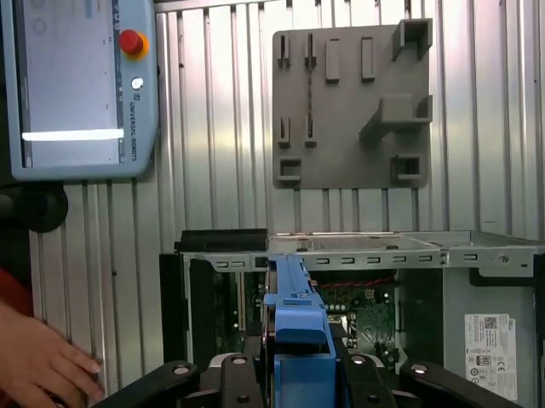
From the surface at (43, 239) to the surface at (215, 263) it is three hundred seventy-two millimetres.
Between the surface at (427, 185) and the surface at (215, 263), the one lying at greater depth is the surface at (427, 185).
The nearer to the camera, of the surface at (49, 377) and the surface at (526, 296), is the surface at (526, 296).
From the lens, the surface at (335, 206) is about four hundred sixty-one millimetres away.
